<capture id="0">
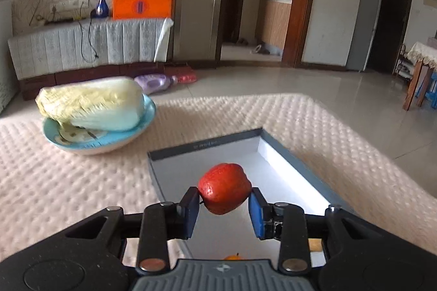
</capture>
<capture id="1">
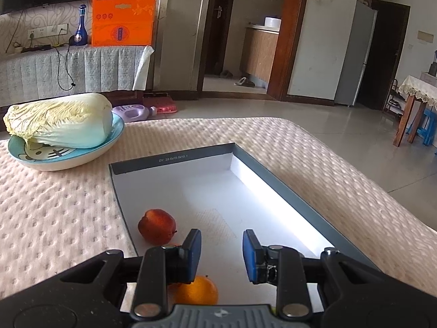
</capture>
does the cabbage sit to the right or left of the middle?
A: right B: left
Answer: B: left
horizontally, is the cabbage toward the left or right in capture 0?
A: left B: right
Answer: A: left
